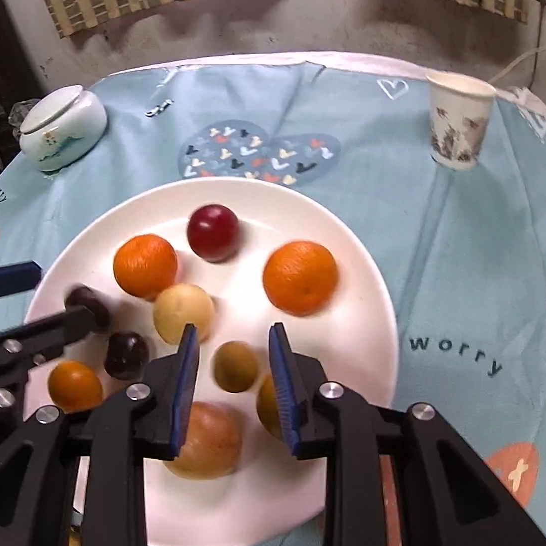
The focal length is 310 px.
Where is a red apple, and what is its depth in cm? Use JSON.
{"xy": [213, 232], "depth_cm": 20.5}
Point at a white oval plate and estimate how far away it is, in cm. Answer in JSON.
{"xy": [274, 492], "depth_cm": 12.7}
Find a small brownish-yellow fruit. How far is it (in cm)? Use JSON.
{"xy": [213, 446], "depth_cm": 12.8}
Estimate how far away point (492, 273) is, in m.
0.171
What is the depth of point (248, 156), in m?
0.297
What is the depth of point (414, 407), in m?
0.066
